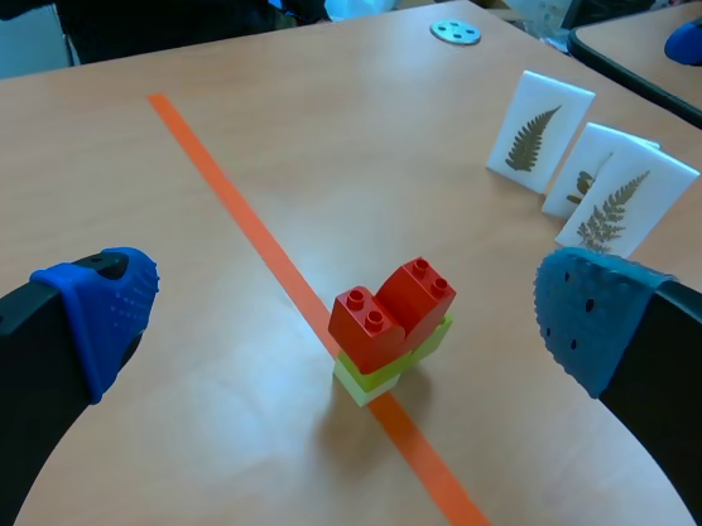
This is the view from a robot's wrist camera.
(1) Suppose a toss meant for the lime-green brick @ (431,344) hit the card @ (548,107) instead. Did it go wide to the left or right of the target, as seen by the camera?
Solution: right
(2) In the camera image, is it false that the card @ (548,107) isn't on the lime-green brick @ (431,344)'s left?
Solution: no
(3) Scanning the photo bottom row first and moving up, which gets encountered earlier, the card @ (548,107) or the lime-green brick @ (431,344)?
Solution: the lime-green brick
